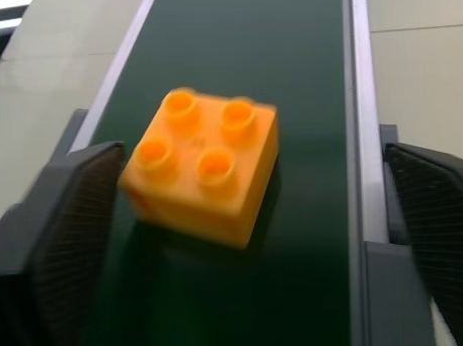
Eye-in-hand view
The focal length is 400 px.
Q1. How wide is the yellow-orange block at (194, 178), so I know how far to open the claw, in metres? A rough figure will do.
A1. 0.03 metres, roughly.

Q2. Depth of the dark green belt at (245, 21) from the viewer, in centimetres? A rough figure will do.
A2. Around 15 centimetres.

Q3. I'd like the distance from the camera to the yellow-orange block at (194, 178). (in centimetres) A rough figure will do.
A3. It's roughly 9 centimetres from the lens.

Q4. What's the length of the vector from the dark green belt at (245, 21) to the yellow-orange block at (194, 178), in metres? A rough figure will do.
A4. ~0.08 metres

